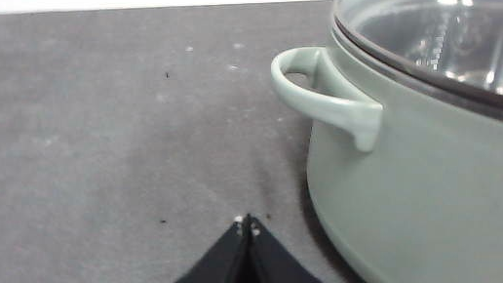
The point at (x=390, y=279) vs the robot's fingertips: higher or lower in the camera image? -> lower
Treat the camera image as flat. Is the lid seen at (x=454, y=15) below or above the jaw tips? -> above
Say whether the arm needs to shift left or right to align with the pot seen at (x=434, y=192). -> right
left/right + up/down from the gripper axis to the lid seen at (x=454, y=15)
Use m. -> right: 0.150 m; up: 0.046 m
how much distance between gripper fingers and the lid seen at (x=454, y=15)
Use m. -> 0.270 m
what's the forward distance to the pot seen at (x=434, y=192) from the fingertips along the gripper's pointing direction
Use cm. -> 4.9 cm
